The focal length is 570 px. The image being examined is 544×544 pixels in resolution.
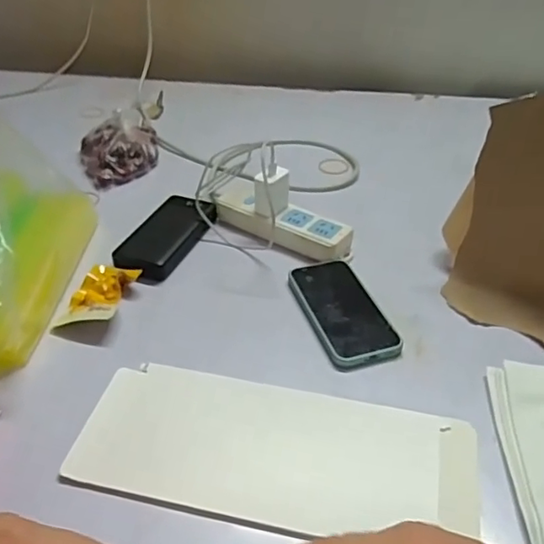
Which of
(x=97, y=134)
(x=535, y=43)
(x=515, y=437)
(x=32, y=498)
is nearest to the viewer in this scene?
(x=32, y=498)

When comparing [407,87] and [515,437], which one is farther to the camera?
[407,87]

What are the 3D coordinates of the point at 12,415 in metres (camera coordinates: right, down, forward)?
(-0.241, 0.133, 0.531)

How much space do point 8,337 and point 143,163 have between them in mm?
434

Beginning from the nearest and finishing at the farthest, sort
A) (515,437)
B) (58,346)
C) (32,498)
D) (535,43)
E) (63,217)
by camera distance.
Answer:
1. (32,498)
2. (515,437)
3. (58,346)
4. (63,217)
5. (535,43)

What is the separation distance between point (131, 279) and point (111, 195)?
24.9 cm

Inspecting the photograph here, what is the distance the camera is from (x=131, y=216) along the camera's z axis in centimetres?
86.4

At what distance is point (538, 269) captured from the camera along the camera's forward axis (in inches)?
24.76

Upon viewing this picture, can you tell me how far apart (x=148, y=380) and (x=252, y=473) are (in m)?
0.135

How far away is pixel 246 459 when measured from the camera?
0.519 meters

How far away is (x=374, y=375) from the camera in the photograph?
0.582 m

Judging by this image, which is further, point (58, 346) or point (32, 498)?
point (58, 346)

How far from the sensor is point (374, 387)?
0.573 meters

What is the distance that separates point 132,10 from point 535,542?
1.245 meters

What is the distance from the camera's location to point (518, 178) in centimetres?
61.8

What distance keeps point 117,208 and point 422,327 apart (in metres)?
0.483

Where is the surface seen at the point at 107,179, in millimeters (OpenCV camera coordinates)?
(-251, -140, 874)

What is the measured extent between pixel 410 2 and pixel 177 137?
2.342ft

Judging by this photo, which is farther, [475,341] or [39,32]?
[39,32]

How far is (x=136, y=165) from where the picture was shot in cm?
89.9

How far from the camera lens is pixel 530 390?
542 mm

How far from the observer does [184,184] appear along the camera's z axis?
3.078ft

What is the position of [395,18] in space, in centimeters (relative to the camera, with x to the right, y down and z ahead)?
(29.8, -61.4, 138.8)
